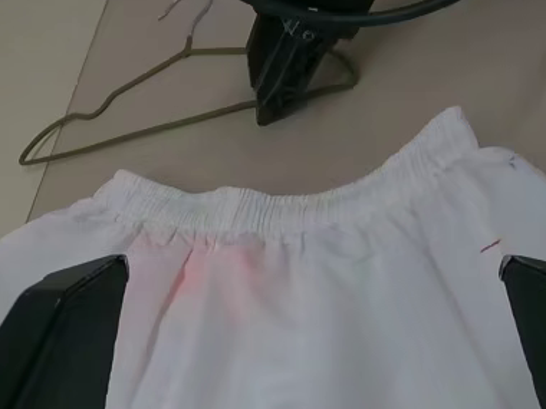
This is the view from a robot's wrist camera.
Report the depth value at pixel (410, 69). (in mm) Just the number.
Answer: 336
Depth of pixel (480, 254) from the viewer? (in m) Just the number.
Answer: 0.235
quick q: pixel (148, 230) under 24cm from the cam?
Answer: nope
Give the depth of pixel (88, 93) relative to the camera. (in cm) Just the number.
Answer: 48.8
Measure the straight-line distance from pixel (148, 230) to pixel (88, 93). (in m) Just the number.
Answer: 0.203
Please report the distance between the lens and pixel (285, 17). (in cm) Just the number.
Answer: 30.9
